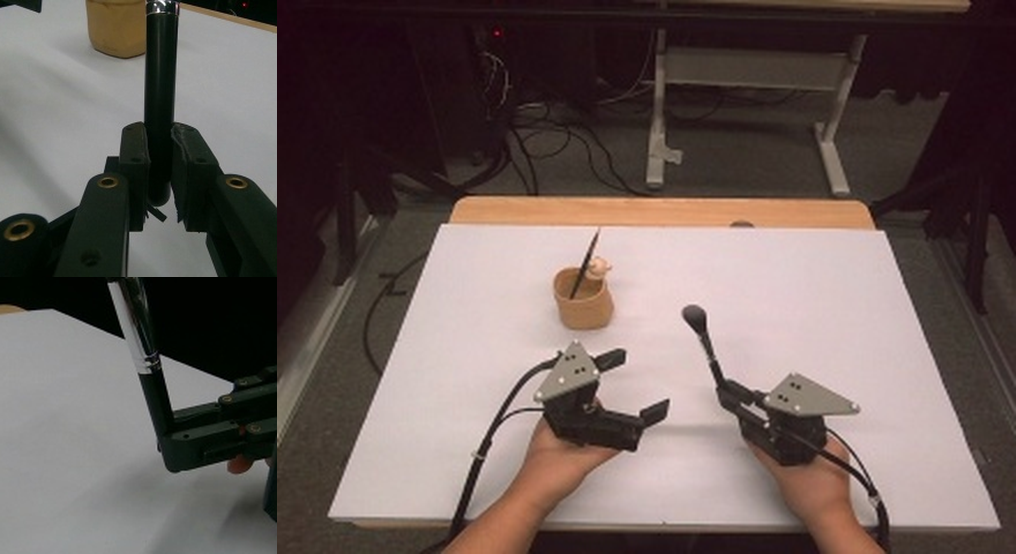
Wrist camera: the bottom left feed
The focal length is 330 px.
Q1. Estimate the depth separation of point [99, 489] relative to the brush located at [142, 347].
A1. 0.08 m.

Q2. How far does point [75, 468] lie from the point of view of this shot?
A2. 0.24 m.

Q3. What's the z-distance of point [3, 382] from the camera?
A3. 0.32 m.

